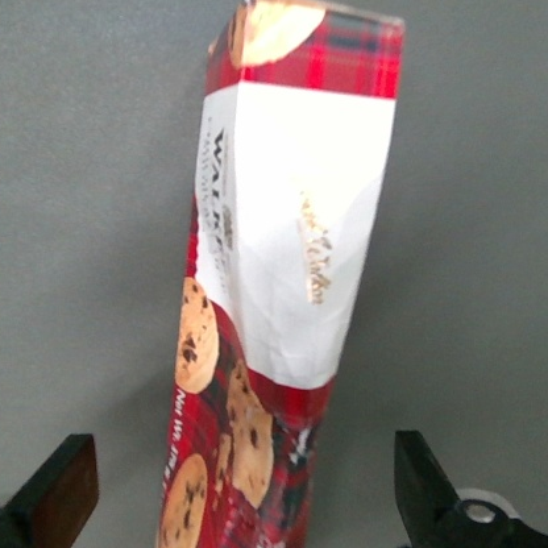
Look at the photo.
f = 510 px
1. distance from fingertips to the red cookie box at (277, 289)?
The fingertips are 0.055 meters from the red cookie box at (277, 289).
